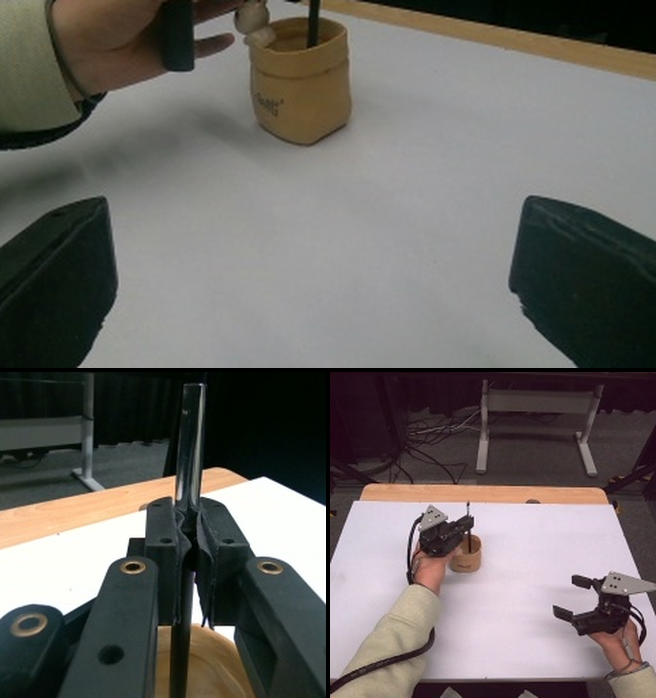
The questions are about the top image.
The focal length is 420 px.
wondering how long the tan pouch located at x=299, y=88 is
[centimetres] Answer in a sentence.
It's 10.6 centimetres long.
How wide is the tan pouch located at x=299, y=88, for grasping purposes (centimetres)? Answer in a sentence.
My estimate is 7.4 centimetres.
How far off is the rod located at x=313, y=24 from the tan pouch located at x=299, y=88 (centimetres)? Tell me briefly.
Roughly 5.4 centimetres in a straight line.
